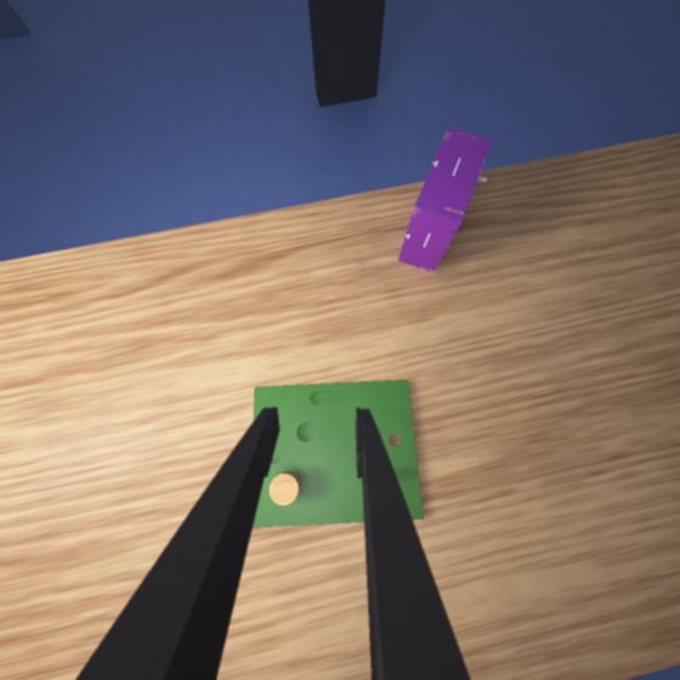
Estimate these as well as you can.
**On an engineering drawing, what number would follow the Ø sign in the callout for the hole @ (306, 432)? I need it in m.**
Approximately 0.025 metres

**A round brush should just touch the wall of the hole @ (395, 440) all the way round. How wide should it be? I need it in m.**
Approximately 0.017 metres

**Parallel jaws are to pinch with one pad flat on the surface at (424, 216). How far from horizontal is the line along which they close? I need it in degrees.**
Approximately 1°

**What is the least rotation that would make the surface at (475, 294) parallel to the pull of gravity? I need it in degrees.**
Approximately 90°

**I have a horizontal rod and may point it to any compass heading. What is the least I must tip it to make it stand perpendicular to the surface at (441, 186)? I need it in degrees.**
Approximately 90°

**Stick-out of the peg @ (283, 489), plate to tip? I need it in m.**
Approximately 0.028 metres

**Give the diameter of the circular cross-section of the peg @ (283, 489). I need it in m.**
Approximately 0.034 metres

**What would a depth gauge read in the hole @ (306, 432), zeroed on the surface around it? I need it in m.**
Approximately 0.007 metres

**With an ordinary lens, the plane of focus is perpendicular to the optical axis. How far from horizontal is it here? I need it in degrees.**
Approximately 17°

